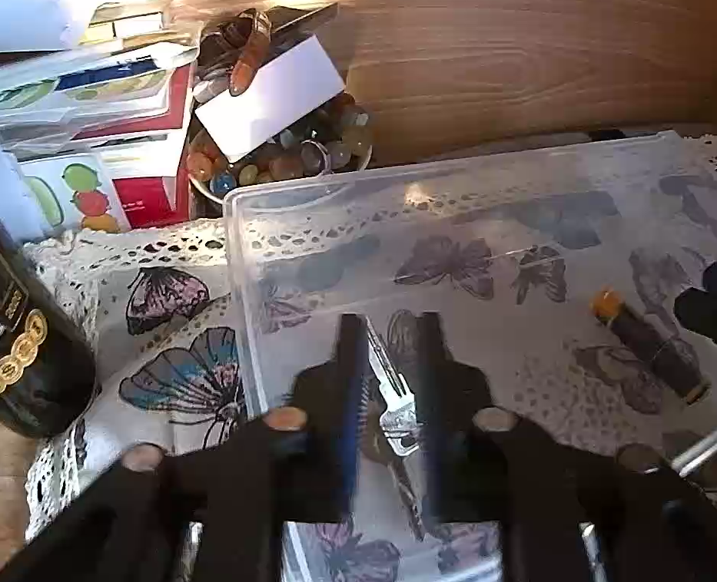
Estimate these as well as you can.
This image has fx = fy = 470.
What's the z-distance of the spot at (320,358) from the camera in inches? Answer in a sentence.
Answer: The distance from the camera to the spot at (320,358) comes out to 8.7 inches.
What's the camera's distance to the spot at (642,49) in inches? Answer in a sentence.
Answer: From where the picture was taken, the spot at (642,49) is about 12.5 inches away.
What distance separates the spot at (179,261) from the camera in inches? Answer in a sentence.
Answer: From the lens, the spot at (179,261) is about 8.9 inches away.
